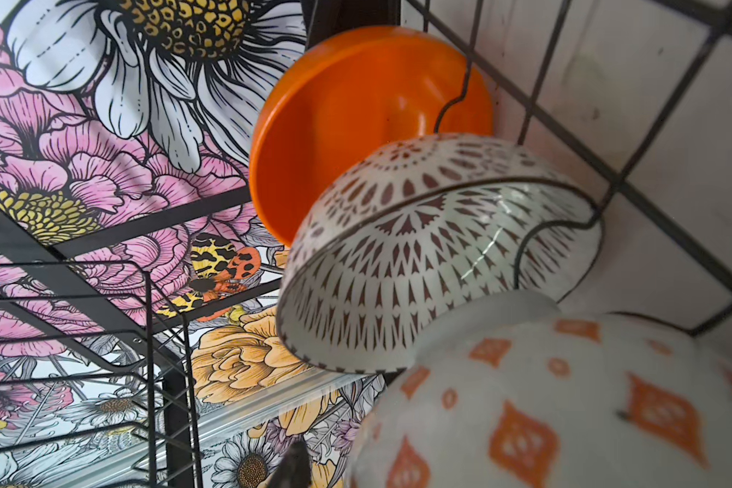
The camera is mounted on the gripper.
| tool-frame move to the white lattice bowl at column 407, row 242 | 21mm right, 13mm up, 94mm forward |
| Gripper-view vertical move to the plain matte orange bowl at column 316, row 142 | Up |
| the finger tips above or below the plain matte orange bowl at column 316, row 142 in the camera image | Below |
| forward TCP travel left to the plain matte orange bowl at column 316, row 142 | 112mm |
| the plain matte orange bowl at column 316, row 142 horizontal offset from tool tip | 21mm left |
